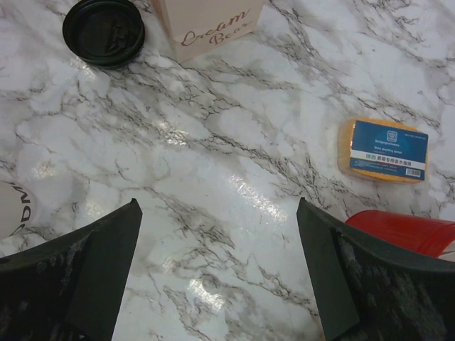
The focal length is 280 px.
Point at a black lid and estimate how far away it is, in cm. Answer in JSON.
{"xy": [103, 30], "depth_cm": 33.9}
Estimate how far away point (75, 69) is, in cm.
34.9
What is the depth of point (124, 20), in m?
0.340
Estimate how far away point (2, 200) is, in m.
0.273
